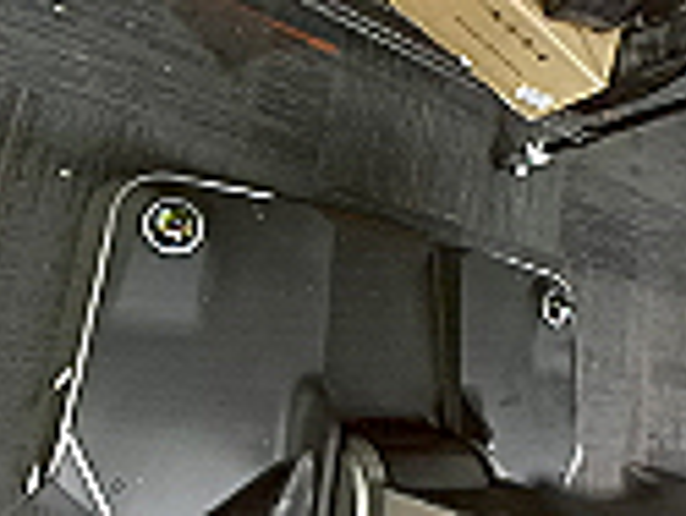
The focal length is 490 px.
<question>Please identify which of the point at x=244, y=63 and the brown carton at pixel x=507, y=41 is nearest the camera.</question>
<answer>The brown carton at pixel x=507, y=41, it seems.</answer>
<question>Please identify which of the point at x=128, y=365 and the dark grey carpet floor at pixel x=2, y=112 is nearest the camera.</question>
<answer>The point at x=128, y=365, it seems.</answer>
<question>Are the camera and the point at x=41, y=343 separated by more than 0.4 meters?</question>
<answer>yep</answer>
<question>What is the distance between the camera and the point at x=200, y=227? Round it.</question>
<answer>Its depth is about 49 centimeters.</answer>
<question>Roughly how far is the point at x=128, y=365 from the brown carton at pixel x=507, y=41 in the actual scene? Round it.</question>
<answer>roughly 62 centimeters</answer>
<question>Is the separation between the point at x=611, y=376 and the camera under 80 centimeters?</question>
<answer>nope</answer>
